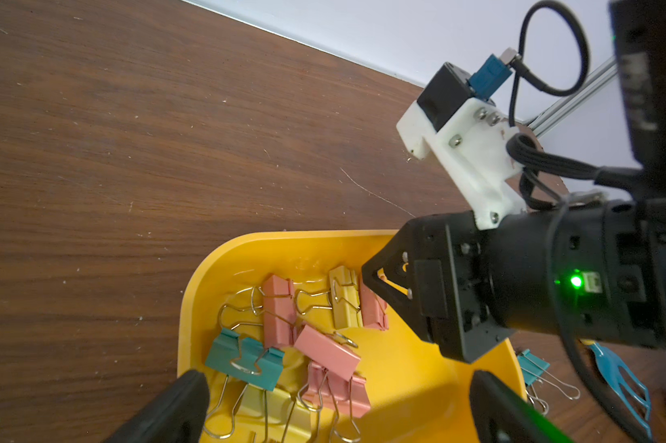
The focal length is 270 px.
### If the teal clip near (238,356) were slid to the long pale scratch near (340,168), which way would it move in the image, down or up?
up

### In this image, would the long pale scratch be right or left of the teal clip near (238,356)?
right

### What depth direction, closer to the camera or farther from it, takes the teal clip near (238,356) to the long pale scratch?
farther

### Does moving the pink clip near (314,344) to where the long pale scratch is mean moving it farther from the camera or closer to the camera?
farther

